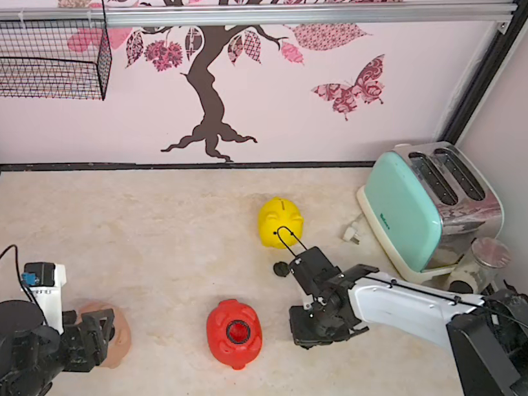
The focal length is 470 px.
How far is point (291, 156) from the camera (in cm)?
127.4
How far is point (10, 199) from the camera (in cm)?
116.1
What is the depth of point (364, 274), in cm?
68.4
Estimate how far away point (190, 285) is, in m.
1.020
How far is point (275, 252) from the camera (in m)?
1.053
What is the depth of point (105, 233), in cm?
110.4
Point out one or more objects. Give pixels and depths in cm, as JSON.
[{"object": "yellow piggy bank", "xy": [280, 221], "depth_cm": 101.7}, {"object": "glass spice jar", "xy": [478, 266], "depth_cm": 88.4}, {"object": "mint green toaster", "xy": [428, 207], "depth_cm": 91.6}]
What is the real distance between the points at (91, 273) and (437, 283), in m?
0.744
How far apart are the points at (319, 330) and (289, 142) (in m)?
0.584
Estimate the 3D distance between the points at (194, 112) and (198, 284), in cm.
43.4
